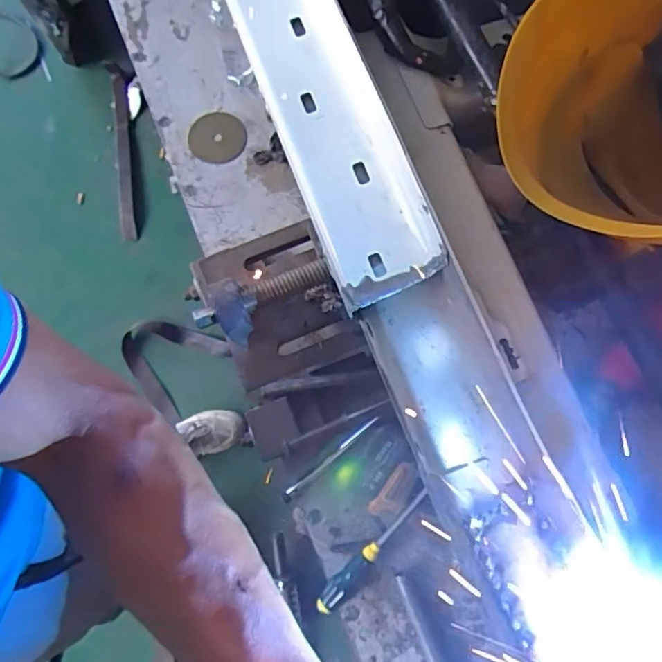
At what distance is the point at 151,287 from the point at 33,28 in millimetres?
1096

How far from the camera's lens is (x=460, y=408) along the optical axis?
40.4 centimetres

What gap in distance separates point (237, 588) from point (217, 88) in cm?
97.2

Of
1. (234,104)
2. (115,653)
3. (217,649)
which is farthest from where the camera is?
(115,653)

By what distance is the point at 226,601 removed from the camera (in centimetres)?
27.4

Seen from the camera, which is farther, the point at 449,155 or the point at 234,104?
the point at 234,104

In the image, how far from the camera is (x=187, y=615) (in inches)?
10.71

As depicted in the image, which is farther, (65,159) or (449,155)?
(65,159)

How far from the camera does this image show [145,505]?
287mm

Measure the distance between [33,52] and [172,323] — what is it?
1149 millimetres

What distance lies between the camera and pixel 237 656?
0.872ft

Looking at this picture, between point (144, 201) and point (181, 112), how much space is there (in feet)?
2.198

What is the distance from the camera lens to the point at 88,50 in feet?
5.757

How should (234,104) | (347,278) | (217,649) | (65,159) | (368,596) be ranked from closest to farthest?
(217,649)
(347,278)
(368,596)
(234,104)
(65,159)

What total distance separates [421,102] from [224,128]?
632mm

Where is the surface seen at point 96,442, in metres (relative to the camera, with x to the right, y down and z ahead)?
(-0.130, 0.062, 0.292)

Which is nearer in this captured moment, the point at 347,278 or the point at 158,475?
the point at 158,475

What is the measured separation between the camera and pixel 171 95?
1.019 metres

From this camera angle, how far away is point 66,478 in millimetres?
299

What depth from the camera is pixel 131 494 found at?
289mm

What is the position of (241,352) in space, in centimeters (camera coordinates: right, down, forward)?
(-10.7, 2.6, 62.6)

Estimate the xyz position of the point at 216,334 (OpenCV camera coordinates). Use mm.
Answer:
(-308, 10, 1412)

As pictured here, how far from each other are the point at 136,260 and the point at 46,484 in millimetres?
1346
